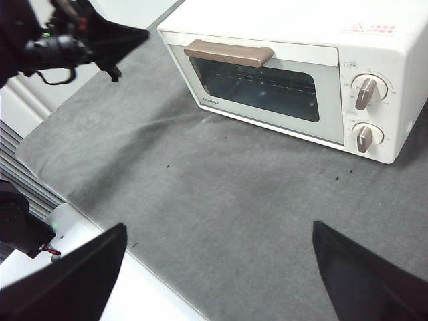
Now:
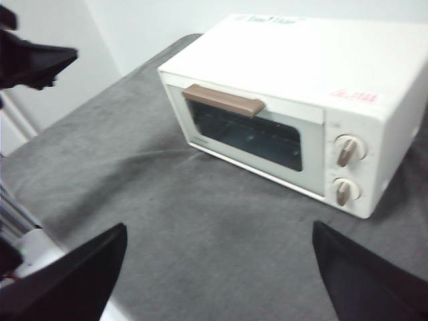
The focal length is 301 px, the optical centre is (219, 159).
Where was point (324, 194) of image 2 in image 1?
[344, 143]
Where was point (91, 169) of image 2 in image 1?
[107, 142]
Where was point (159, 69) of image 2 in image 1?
[158, 28]
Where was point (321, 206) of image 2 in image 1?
[342, 155]
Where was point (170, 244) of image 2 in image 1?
[192, 207]
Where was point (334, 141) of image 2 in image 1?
[351, 83]
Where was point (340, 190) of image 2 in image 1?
[361, 136]
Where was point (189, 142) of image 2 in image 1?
[199, 104]
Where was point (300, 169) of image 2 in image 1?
[317, 119]
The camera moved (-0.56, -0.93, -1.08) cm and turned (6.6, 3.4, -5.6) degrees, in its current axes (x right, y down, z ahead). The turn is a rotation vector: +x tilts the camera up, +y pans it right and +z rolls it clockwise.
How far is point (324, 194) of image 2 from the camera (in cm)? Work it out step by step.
Same point in image 1: (344, 143)
Lens distortion: small
With the camera's turn undone = (344, 143) rotated by (-6.6, -3.4, 5.6) degrees = (323, 189)
Shift in y = 189 - 194 = -5 px, too small to triangulate
Estimated depth ≈ 44.2 cm
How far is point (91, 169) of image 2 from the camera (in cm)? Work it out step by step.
Same point in image 1: (107, 142)
Lens distortion: small
With the camera's turn undone = (107, 142) rotated by (-6.6, -3.4, 5.6) degrees = (87, 165)
Shift in x = 87 - 91 = -4 px, too small to triangulate
Estimated depth ≈ 68.3 cm
